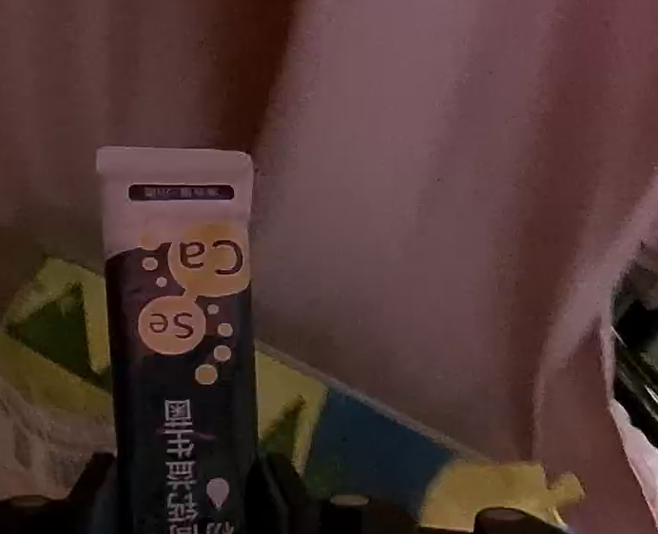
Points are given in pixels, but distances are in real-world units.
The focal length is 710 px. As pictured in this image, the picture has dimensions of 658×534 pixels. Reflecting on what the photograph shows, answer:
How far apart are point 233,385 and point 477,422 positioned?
34.2 cm

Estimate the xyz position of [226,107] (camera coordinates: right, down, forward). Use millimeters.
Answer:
(-50, -81, 349)

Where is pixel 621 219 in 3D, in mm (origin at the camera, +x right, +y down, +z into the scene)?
(175, -29, 394)

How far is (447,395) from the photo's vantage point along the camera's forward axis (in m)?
0.459

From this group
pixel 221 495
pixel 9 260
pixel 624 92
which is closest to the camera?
pixel 221 495

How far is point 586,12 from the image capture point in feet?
1.213

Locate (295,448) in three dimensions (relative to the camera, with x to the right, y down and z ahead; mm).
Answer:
(-17, 98, 372)

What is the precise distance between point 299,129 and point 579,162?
0.177 m

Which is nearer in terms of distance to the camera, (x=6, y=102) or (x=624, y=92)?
(x=6, y=102)

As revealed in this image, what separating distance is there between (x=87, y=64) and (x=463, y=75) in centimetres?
19.1

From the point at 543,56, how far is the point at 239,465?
32.0 cm

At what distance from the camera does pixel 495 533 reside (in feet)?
0.311

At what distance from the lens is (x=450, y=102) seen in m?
0.364

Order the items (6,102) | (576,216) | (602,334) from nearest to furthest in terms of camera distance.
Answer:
(6,102) → (576,216) → (602,334)

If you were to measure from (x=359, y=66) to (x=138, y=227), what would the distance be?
0.186 metres

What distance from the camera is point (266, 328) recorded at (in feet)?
1.336

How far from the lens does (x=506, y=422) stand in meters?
0.467

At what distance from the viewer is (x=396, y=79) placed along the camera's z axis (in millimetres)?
331

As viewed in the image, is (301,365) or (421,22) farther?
(301,365)

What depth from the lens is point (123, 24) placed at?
1.020 feet

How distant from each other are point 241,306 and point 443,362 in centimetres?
30.9

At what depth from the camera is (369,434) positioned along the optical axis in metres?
0.399

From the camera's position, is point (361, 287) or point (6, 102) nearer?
point (6, 102)
